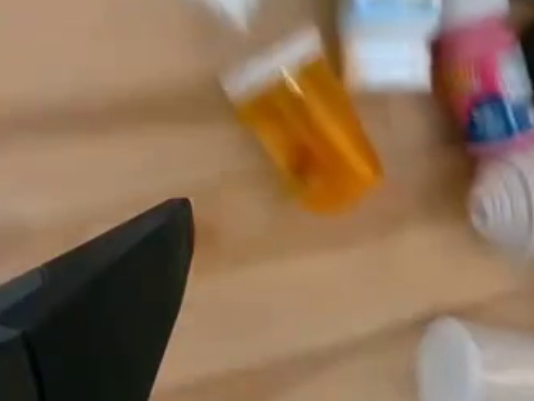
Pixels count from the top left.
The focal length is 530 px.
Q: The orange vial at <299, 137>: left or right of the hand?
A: left
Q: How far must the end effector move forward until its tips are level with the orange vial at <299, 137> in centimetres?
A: 10.5
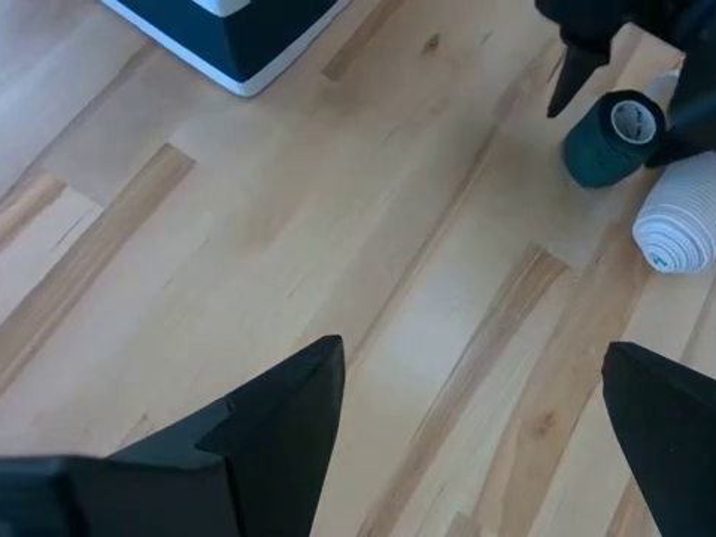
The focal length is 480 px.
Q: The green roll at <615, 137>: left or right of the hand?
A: right
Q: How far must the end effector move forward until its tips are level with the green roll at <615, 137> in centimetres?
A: 21.2
